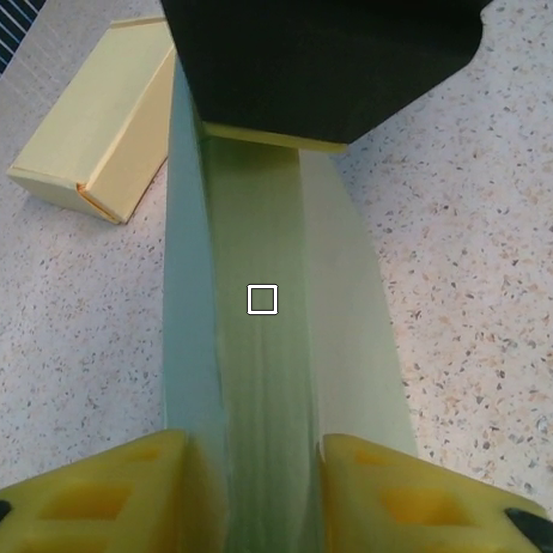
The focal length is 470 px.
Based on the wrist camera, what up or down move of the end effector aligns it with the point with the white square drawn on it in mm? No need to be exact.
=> Up by 21mm
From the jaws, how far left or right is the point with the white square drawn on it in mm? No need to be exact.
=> Right by 1mm
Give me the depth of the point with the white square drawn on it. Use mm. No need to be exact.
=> 108mm
